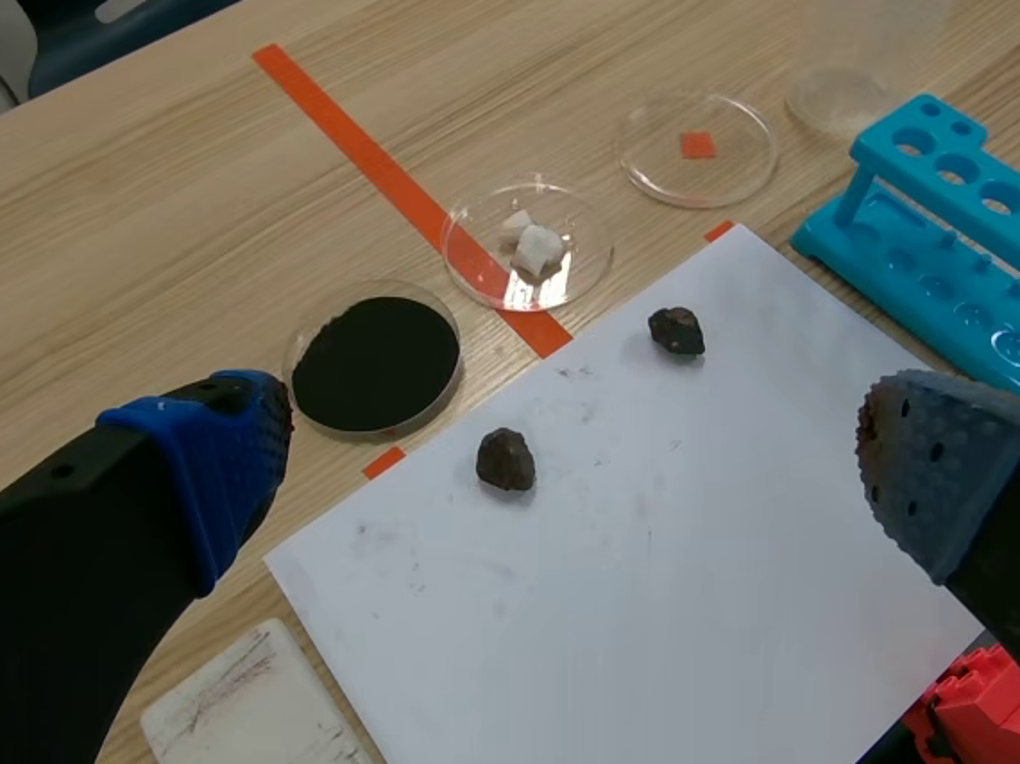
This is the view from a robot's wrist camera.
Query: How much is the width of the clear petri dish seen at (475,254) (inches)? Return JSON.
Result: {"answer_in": 3.6}
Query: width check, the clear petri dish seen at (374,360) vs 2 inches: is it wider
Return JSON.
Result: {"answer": true}
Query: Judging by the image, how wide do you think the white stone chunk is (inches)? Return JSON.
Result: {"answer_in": 0.9}
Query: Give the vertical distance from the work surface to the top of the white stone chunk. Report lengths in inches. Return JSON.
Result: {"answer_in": 0.6}
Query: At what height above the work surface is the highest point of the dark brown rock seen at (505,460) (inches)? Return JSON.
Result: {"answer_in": 0.8}
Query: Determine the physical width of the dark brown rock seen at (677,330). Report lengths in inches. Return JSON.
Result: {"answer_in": 1.0}
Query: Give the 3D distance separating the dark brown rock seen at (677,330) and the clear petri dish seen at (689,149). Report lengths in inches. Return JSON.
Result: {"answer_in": 5.7}
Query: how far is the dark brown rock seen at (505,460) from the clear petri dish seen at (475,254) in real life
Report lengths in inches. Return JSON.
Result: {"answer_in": 5.3}
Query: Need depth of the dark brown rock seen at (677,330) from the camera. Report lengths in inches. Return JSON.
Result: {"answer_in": 13.2}
